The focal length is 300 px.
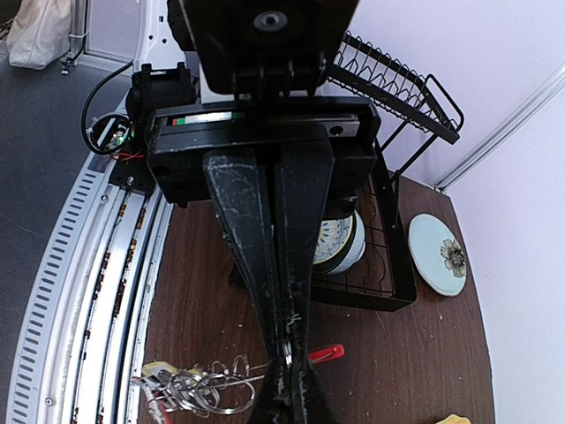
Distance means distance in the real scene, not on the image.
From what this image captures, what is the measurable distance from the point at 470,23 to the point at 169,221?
0.656 metres

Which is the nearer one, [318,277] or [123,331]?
[123,331]

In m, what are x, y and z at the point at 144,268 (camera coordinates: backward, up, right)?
(-0.349, -0.075, -0.181)

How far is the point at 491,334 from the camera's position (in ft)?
1.804

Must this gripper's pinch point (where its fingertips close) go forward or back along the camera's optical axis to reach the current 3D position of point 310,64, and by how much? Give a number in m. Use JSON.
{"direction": "back", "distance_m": 0.022}

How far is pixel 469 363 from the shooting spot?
492 mm

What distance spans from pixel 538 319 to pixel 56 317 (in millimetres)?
840

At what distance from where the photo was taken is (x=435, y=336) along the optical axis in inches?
19.37

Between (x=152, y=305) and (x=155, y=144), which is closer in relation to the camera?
(x=155, y=144)

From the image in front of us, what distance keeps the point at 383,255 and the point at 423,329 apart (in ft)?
0.535

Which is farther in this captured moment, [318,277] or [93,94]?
[318,277]

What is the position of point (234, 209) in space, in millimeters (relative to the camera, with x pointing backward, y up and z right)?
(-99, 0, -17)

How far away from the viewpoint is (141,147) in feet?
1.359

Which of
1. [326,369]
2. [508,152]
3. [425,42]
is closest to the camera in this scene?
[326,369]

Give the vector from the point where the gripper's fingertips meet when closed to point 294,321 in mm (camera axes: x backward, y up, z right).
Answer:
(-2, 18, 1)

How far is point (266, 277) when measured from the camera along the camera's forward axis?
9.6cm

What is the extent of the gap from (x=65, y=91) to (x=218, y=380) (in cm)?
54.1

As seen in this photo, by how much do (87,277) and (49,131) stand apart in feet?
0.852

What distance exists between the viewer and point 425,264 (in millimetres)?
568

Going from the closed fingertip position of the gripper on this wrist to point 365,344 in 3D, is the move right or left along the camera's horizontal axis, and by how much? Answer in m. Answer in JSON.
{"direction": "right", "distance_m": 0.121}

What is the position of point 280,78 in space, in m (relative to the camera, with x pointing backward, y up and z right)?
(-0.072, 0.034, -0.002)

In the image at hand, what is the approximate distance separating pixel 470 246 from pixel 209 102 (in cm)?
78.3

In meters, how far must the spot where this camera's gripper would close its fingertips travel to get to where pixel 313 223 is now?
0.051

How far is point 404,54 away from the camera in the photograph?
0.516m

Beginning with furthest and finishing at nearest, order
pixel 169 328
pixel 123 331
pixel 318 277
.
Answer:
pixel 318 277, pixel 169 328, pixel 123 331

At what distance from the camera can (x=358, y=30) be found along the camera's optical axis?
48.1 cm

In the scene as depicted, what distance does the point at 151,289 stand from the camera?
34.0cm
